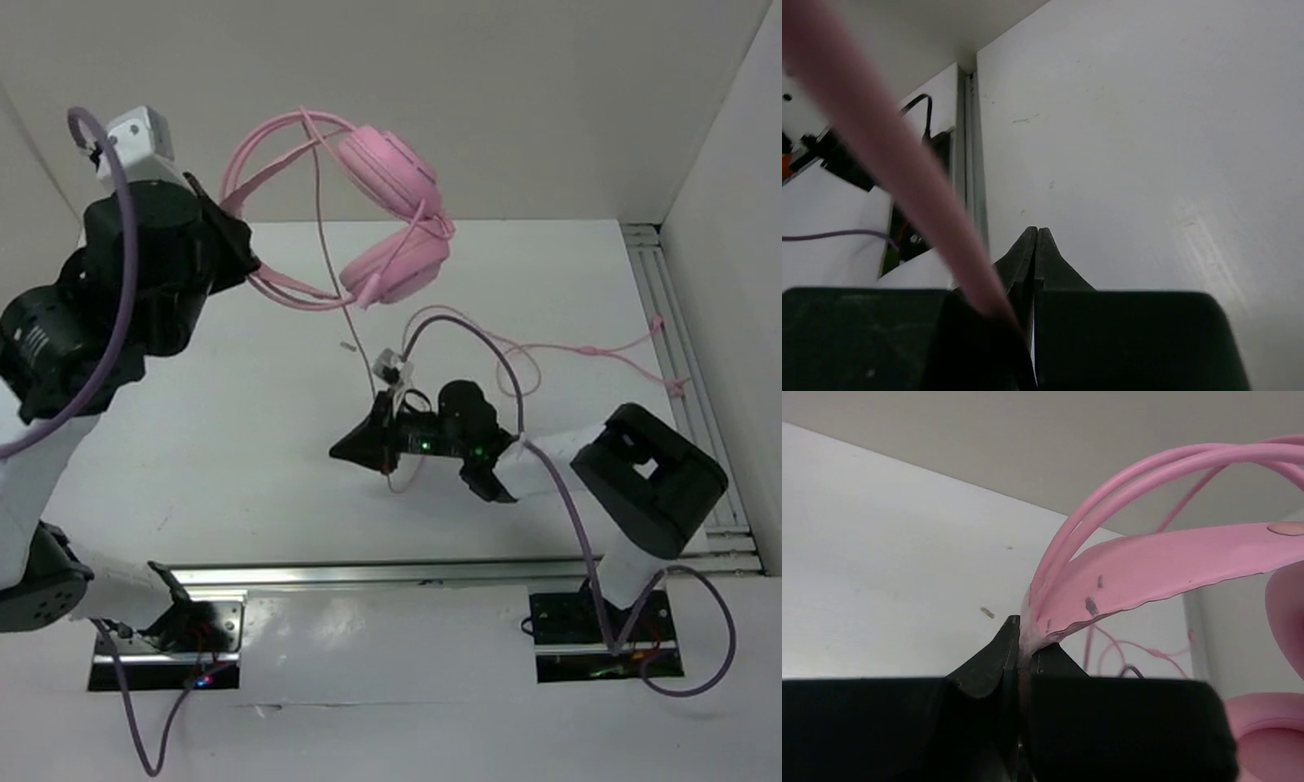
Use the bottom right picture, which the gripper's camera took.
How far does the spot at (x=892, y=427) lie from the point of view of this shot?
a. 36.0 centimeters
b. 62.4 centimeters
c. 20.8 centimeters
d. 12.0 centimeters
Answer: b. 62.4 centimeters
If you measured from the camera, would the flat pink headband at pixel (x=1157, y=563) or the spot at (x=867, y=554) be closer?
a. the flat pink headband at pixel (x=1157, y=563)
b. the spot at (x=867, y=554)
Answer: a. the flat pink headband at pixel (x=1157, y=563)
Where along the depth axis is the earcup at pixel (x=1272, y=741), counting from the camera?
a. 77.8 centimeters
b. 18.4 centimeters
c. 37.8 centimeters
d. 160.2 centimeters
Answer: b. 18.4 centimeters
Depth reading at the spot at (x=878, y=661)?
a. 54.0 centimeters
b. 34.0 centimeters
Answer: a. 54.0 centimeters
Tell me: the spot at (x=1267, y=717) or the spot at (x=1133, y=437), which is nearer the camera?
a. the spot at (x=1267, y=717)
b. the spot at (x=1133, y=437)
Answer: a. the spot at (x=1267, y=717)
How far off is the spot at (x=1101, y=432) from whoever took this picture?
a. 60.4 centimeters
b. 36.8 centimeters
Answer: a. 60.4 centimeters
